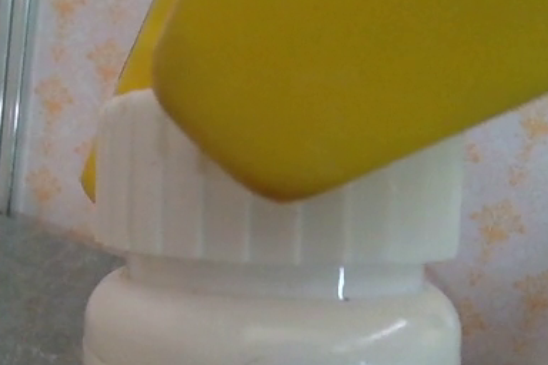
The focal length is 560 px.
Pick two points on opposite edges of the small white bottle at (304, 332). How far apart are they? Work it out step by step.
Actual size ~ 4.0 cm
Endpoints: (86, 330), (458, 335)
Apparent size = sqrt((458 - 86)**2 + (335 - 330)**2) = 372 px
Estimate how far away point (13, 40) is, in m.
0.703
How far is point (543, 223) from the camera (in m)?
0.608
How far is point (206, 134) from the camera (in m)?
0.043
